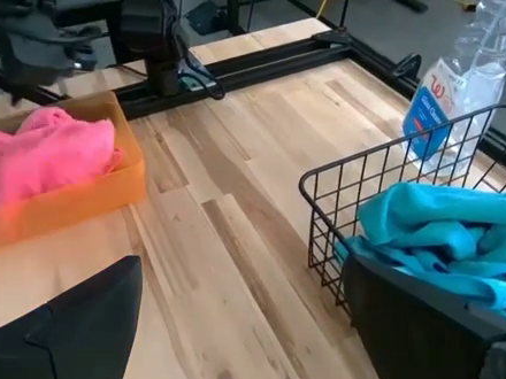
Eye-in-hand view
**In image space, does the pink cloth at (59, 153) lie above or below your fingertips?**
Above

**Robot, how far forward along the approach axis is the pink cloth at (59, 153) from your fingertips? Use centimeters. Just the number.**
36.7

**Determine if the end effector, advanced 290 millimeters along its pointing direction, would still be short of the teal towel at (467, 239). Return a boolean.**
False

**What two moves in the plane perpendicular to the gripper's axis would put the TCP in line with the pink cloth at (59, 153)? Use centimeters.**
20.6 to the left, 4.5 down

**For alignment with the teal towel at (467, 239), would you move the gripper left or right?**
right

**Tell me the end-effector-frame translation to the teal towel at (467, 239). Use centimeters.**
21.7 to the right, 8.8 down, 20.6 forward

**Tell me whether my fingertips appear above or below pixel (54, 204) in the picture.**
Below

